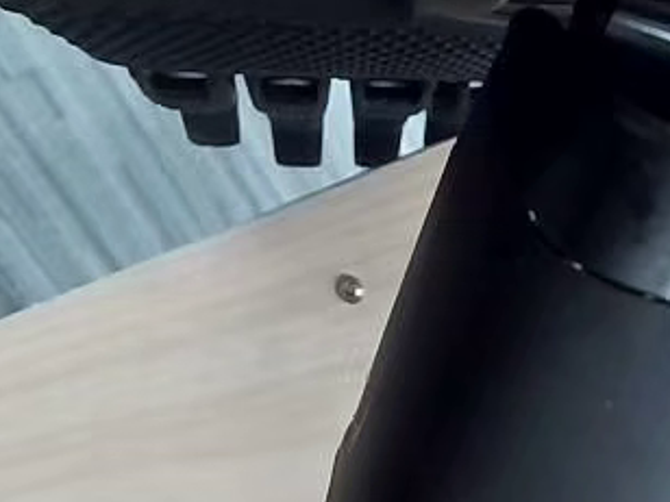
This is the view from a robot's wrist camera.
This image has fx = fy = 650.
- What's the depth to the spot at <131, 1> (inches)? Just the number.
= 2.5
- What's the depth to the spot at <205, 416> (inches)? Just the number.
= 10.0
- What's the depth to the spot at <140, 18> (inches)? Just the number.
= 2.8
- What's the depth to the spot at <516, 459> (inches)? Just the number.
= 2.0
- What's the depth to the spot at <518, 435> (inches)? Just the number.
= 2.0
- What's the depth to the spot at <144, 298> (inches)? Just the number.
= 9.9
